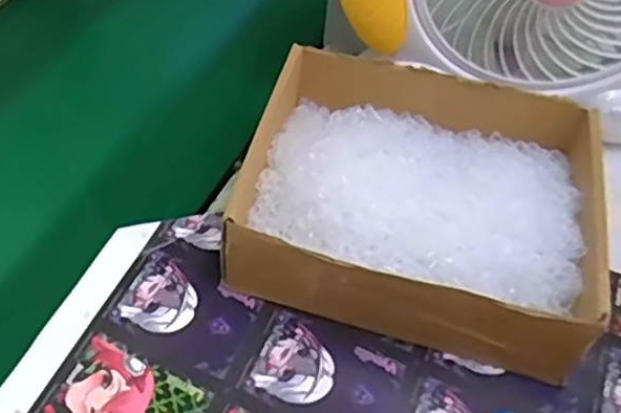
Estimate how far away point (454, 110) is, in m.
0.42
